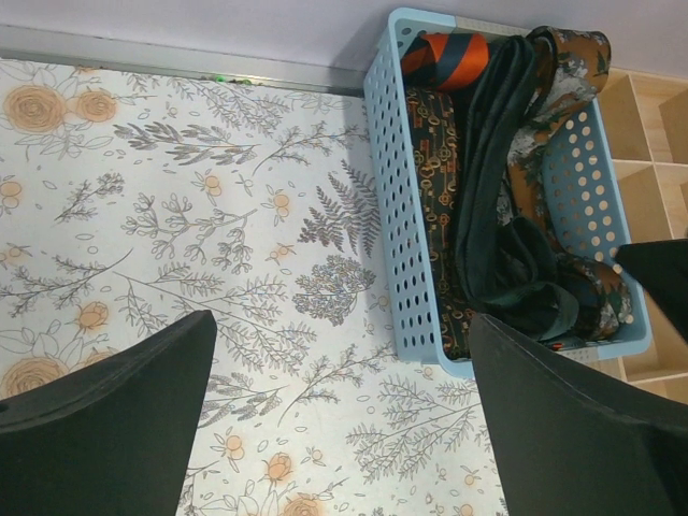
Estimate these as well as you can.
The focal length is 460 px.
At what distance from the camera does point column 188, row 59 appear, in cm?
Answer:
Roughly 39.5 cm.
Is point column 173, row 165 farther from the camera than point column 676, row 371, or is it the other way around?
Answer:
Point column 676, row 371.
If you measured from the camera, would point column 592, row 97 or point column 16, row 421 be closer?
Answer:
Point column 16, row 421.
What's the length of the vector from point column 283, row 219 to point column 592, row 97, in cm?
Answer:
Roughly 29.1 cm.
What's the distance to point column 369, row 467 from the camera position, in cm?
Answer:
Roughly 36.2 cm.
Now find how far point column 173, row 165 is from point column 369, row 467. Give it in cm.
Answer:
Roughly 28.5 cm.
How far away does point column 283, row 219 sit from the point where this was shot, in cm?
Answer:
Roughly 38.8 cm.
